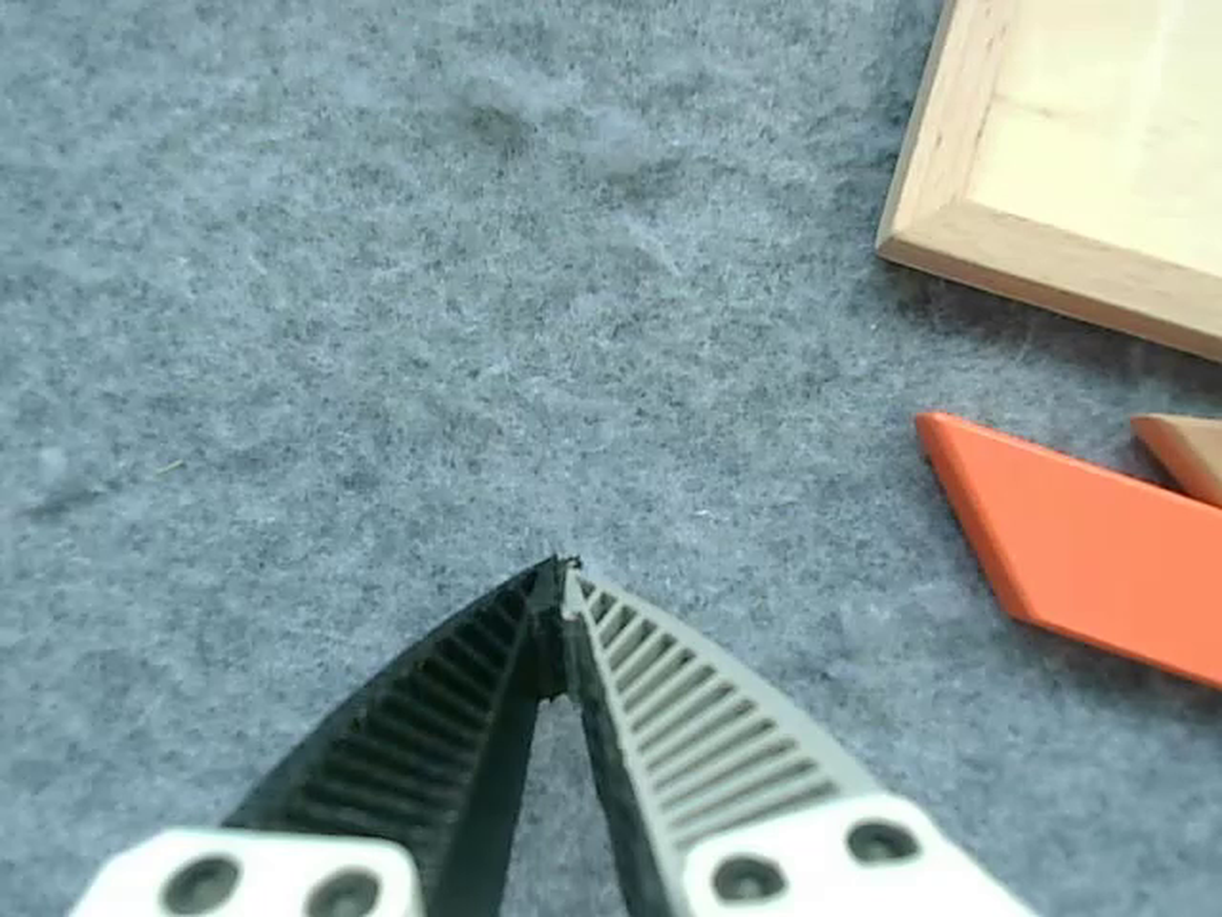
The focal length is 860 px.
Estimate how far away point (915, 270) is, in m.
0.139
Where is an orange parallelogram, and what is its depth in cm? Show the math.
Position in the image: (1089, 553)
Endpoints: (1043, 627), (1098, 466)
Span in pixels = √((1098 − 1043)² + (627 − 466)²) = 170 px
Physical span ≈ 2.5 cm
Depth = focal length × physical span / span in pixels = 860 × 2.5 / 170 = 12.6 cm
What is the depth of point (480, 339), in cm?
13.7
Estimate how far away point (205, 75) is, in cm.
14.0
